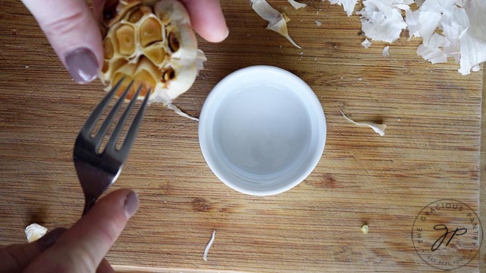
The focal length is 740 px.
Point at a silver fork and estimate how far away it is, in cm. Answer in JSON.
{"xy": [111, 156], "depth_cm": 37.8}
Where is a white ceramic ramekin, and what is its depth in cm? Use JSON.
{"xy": [262, 130], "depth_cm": 45.5}
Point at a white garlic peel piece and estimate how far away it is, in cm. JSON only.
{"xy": [368, 124], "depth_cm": 46.5}
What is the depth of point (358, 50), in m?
0.468
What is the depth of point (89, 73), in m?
0.379
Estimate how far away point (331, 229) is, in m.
0.469
